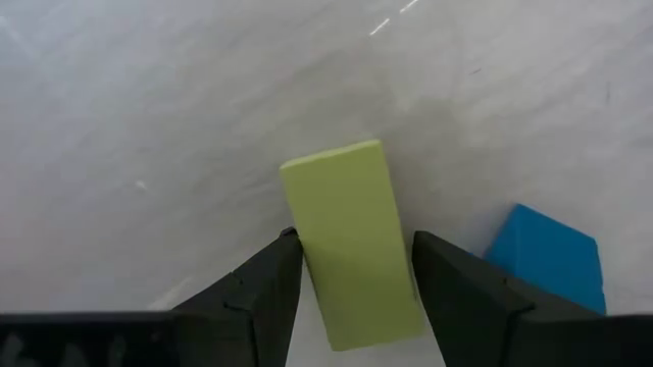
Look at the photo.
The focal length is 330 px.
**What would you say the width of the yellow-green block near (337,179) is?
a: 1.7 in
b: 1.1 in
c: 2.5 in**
b

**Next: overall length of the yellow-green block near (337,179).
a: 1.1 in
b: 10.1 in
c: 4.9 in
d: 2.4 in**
d

